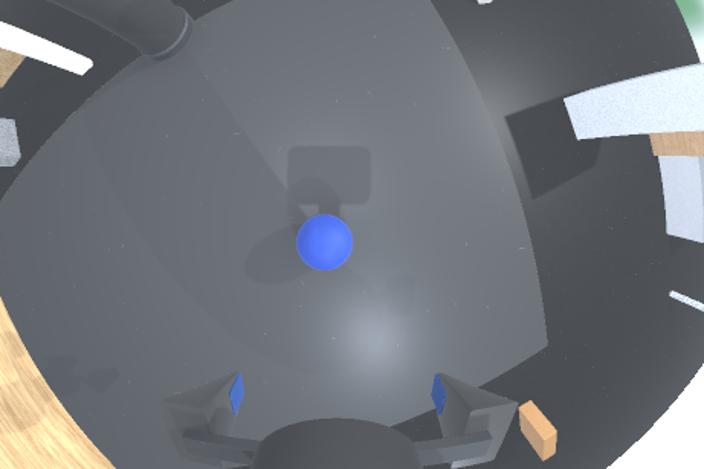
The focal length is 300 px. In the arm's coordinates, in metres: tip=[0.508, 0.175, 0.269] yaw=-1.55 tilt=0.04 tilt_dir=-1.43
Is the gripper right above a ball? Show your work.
Ball: at (324, 242)
Spot straight below the gripper: (331, 269)
Gap right in the image: about -0.007 m
Gap up in the image: about 0.036 m
Image right, in the arm's axes = (cos(yaw), sin(yaw)) = (cos(-1.55), sin(-1.55)) = (0.021, -1.000)
Image up, in the arm's axes = (-sin(yaw), cos(yaw)) = (1.000, 0.021)
Move = gap right * image right + gap up * image up = -0.007 * (0.021, -1.000) + 0.036 * (1.000, 0.021) = (0.036, 0.008) m
New position = tip + move = (0.508, 0.175) + (0.036, 0.008) = (0.544, 0.183) m
Length of the move = sqrt(0.036^2 + 0.008^2) = 0.037 m
Lined up (within 0.02 m)? 0.037 >= 0.02, so no
